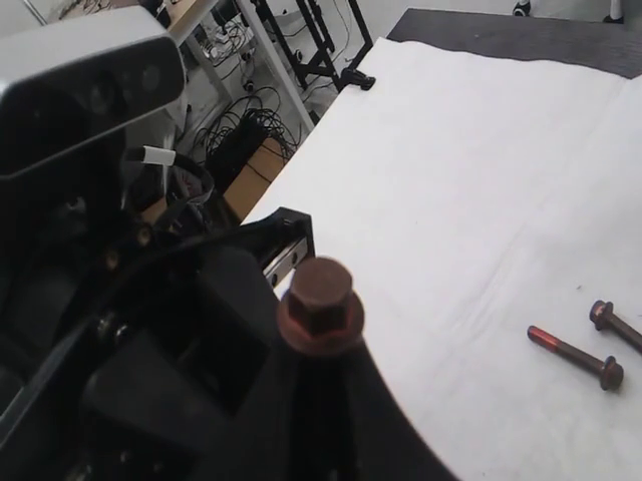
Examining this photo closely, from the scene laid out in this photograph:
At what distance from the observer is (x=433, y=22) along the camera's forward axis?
690mm

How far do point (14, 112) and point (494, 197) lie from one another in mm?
412

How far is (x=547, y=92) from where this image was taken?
0.49 meters

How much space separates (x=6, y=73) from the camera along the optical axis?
0.11 m

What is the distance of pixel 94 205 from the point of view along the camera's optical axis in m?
0.15

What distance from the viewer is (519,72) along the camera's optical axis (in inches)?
20.87

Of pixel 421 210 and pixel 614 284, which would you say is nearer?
pixel 614 284

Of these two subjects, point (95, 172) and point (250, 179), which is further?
point (250, 179)

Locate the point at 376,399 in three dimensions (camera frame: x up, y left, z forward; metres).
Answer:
(-0.029, -0.008, 0.080)

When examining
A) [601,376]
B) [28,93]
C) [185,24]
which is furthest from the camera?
[185,24]

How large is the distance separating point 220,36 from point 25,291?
5.188ft

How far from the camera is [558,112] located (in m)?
0.47

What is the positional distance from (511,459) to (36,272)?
312 millimetres

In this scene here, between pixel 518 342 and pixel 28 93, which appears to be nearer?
pixel 28 93

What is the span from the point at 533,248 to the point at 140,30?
0.36 metres

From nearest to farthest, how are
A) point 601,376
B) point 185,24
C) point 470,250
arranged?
point 601,376
point 470,250
point 185,24

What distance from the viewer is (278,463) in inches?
2.69

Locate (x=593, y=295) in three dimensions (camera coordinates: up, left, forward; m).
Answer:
(-0.054, -0.193, 0.360)

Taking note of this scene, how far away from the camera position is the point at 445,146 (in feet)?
1.73

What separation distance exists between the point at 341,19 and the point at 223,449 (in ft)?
6.67

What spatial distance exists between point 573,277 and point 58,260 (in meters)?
0.35

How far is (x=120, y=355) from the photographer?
128 mm

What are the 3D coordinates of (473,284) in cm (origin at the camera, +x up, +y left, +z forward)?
(-5.4, -12.4, 41.7)
